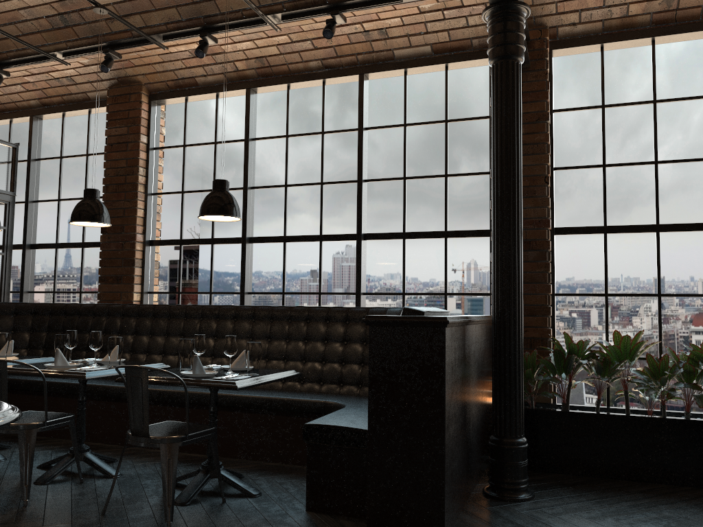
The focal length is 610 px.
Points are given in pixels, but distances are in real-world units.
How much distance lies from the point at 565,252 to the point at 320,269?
2.23 metres

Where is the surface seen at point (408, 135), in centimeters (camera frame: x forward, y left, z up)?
(568, -53, 120)

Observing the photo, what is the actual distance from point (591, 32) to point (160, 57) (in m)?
4.07

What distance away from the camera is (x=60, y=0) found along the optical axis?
197 inches

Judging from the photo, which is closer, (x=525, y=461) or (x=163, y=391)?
(x=525, y=461)

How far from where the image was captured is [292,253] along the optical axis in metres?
6.01

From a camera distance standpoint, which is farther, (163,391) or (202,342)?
(163,391)

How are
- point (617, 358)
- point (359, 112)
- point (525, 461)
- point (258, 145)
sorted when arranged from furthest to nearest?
point (258, 145) > point (359, 112) > point (617, 358) > point (525, 461)

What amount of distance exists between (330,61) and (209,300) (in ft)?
8.83

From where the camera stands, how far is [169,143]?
6621 millimetres

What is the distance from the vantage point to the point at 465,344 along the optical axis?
12.5 ft

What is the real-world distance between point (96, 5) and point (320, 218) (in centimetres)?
258

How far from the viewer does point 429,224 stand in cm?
555

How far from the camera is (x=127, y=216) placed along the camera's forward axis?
6.50 m

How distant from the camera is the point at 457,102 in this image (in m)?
5.54

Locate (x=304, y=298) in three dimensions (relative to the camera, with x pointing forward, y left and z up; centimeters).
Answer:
(592, 46, -34)

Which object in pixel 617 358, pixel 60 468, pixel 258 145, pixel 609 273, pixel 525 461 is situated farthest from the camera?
pixel 258 145

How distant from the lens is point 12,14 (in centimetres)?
524

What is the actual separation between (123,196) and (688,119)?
542 centimetres

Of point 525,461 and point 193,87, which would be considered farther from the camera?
point 193,87

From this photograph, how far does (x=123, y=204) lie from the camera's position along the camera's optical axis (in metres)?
6.51

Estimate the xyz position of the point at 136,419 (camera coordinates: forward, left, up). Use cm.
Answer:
(341, 120, -87)

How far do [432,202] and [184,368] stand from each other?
267 centimetres
